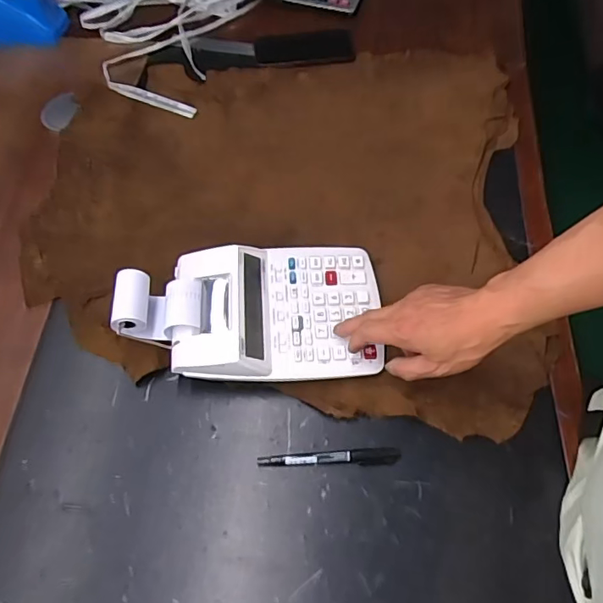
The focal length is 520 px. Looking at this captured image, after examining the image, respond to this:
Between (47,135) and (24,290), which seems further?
(47,135)

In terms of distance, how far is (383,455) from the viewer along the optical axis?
522 millimetres

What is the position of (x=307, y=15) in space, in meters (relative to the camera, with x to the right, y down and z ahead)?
(0.010, -0.498, 0.912)

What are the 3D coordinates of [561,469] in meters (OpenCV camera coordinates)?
(0.256, 0.165, 0.515)

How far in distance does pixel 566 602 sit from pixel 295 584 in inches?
9.44

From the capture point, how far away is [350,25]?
0.910 metres

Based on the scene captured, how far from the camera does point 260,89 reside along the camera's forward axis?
815mm

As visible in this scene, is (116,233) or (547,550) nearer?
(547,550)

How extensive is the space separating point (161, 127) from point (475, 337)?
56.2cm

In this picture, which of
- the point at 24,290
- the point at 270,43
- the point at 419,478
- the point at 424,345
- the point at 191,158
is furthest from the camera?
the point at 270,43

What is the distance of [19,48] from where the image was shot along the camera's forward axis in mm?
948

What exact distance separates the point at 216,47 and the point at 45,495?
72.9cm

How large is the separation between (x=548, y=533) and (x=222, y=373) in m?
0.345

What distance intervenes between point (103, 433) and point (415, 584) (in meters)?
0.340

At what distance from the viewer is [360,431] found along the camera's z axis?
0.539 metres

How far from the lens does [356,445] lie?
0.533m

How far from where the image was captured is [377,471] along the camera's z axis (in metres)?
0.520

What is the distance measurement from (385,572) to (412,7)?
0.912m

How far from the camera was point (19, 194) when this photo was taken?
75.6 cm

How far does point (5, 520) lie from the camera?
0.509 m

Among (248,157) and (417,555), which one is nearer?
(417,555)

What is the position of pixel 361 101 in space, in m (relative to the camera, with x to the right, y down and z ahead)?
(0.091, -0.306, 0.799)

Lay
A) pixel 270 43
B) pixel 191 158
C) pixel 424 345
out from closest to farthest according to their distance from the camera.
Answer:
pixel 424 345 → pixel 191 158 → pixel 270 43
